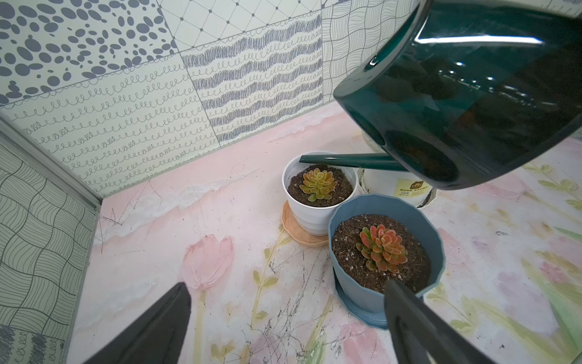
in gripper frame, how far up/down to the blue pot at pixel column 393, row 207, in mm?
88 mm down

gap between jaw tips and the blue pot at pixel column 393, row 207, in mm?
roughly 262 mm

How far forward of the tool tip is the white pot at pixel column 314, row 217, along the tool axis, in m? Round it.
roughly 0.21 m

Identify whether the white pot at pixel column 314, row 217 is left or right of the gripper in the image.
right

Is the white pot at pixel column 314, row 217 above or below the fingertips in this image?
above

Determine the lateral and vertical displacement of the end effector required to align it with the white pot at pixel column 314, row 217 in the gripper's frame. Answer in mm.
44 mm to the right, 117 mm down

